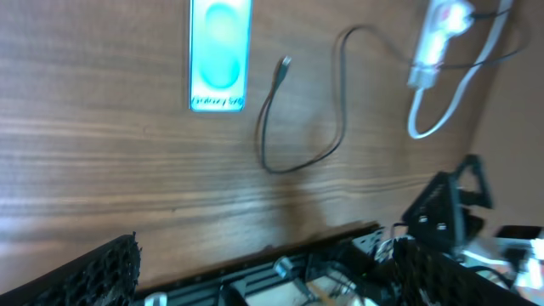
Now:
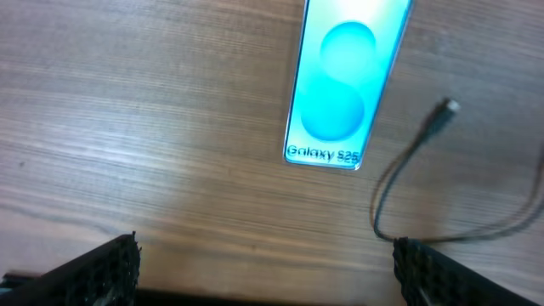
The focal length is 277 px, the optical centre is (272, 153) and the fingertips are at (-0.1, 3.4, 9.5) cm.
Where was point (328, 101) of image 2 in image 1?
[216, 58]
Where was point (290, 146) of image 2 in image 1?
[194, 97]
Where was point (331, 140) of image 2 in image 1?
[222, 88]
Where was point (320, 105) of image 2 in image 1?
[211, 62]
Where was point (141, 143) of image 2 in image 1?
[48, 108]
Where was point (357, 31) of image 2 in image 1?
[224, 9]
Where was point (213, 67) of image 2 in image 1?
[123, 34]
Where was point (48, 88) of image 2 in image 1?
out of view
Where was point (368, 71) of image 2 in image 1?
[236, 37]
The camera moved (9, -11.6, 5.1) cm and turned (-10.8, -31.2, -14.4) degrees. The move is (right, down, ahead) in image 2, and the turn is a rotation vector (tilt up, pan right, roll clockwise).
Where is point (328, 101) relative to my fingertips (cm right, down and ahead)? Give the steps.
In image 1: (216, 58)
Lens distortion: small
Without the rotation = (216, 58) rotated by (10.8, 31.2, 14.4) degrees = (411, -7)
Disparity in y = -7 - 101 = -108 px
Pixels from centre = -7 - 153 = -160 px
Depth = (focal length * move down - pixels from centre * move ahead) / disparity = (277 * (-11.6) - (-160) * 5.1) / (-108) = (-3213.2 - (-816)) / (-108) = -2397.2 / (-108) = 22.2 cm
Right of the camera = (x - centre x) * depth / focal length = (328 - 272) * 22.2 / 277 = 4.5 cm
Down from the camera = (y - centre y) * depth / focal length = (101 - 153) * 22.2 / 277 = -4.2 cm
Offset = (right, down, depth) - fingertips = (4.5, -4.2, 22.2) - (-0.1, 3.4, 9.5) = (4.6, -7.6, 12.7) cm
Is that point where the fingertips would close? no
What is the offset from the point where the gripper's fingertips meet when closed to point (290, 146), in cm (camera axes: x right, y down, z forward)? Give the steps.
In image 1: (194, 97)
Lens distortion: small
Without the rotation = (194, 97) rotated by (10.8, 31.2, 14.4) degrees = (373, 39)
Disparity in y = 39 - 146 = -107 px
Pixels from centre = 39 - 153 = -114 px
Depth = (focal length * move down - pixels from centre * move ahead) / disparity = (277 * (-11.6) - (-114) * 5.1) / (-107) = (-3213.2 - (-581.4)) / (-107) = -2631.8 / (-107) = 24.6 cm
Right of the camera = (x - centre x) * depth / focal length = (290 - 272) * 24.6 / 277 = 1.6 cm
Down from the camera = (y - centre y) * depth / focal length = (146 - 153) * 24.6 / 277 = -0.6 cm
Offset = (right, down, depth) - fingertips = (1.6, -0.6, 24.6) - (-0.1, 3.4, 9.5) = (1.7, -4.0, 15.1) cm
Is that point where the fingertips would close? no
